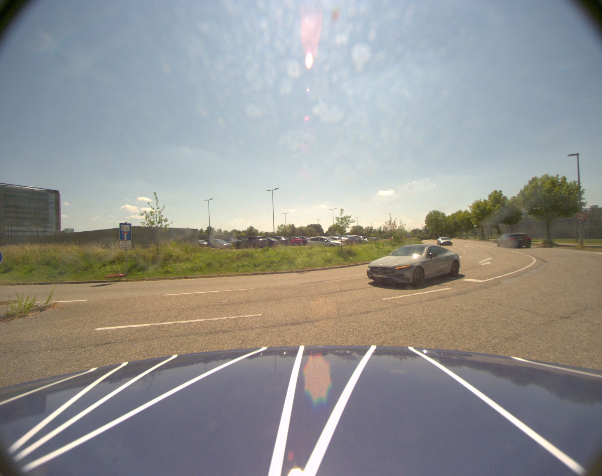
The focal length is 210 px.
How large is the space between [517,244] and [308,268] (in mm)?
23385

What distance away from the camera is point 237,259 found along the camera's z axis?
14112 mm

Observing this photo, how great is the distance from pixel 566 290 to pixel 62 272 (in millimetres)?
22262

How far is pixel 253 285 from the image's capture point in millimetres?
9384

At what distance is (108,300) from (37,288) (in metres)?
6.58

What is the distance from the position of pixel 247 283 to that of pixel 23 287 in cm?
1132

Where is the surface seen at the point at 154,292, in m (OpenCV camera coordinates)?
(-6.01, 2.10, 8.58)

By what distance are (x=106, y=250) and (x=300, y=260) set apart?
14950 millimetres

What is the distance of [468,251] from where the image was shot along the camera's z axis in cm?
2282

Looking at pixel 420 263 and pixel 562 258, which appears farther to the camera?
pixel 562 258

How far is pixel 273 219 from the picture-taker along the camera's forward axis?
37.6m

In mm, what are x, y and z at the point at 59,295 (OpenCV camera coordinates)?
(-9766, 2214, 8517)

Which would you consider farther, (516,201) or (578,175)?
(516,201)

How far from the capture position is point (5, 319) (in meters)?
4.95

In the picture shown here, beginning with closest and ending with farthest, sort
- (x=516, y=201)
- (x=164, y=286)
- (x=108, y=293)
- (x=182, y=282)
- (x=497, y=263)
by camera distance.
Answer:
(x=108, y=293), (x=164, y=286), (x=182, y=282), (x=497, y=263), (x=516, y=201)

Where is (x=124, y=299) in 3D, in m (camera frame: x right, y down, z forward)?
(-6.26, 2.08, 7.45)

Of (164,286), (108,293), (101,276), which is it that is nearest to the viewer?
(108,293)

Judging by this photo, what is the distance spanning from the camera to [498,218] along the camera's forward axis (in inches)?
1443

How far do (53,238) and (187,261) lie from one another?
82.4 feet

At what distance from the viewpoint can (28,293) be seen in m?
9.12

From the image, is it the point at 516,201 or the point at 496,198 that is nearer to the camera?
the point at 516,201

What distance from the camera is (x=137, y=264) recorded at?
12.8 meters

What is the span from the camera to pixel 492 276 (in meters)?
9.30
